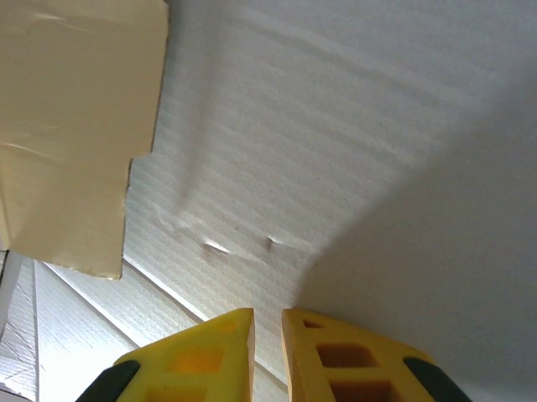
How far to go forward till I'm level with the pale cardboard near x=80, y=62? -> 3.0 cm
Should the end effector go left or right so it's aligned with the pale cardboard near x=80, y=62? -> left
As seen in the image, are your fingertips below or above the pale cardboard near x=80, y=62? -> below
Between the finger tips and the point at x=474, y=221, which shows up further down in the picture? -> the finger tips
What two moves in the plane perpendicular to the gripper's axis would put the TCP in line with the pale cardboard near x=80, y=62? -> left 5.2 cm, up 6.7 cm
